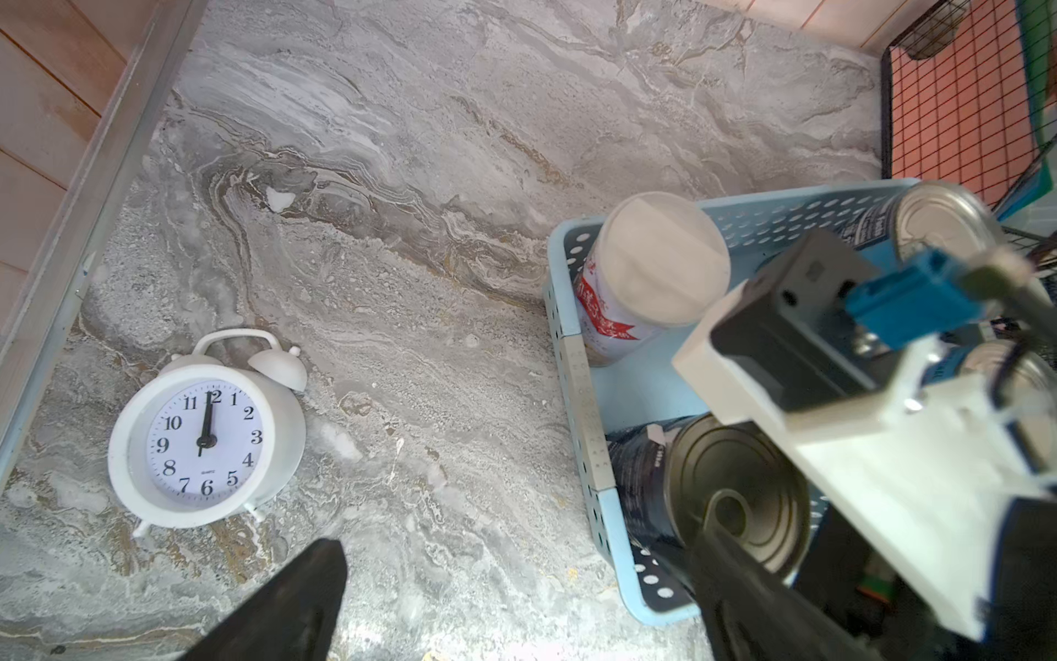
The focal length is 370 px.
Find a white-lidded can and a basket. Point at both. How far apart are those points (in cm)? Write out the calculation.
White-lidded can: at (655, 274), depth ~ 17.5 cm
Basket: at (629, 393), depth ~ 28.7 cm
Difference in the image plane ~ 7.2 cm
Depth difference = 28.7 - 17.5 = 11.2 cm
Distance = sqrt(difference in the image plane**2 + depth difference**2) = sqrt(7.2**2 + 11.2**2) = 13.3 cm
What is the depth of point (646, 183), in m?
0.332
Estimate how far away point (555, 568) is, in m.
0.258
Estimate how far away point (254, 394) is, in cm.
21.6
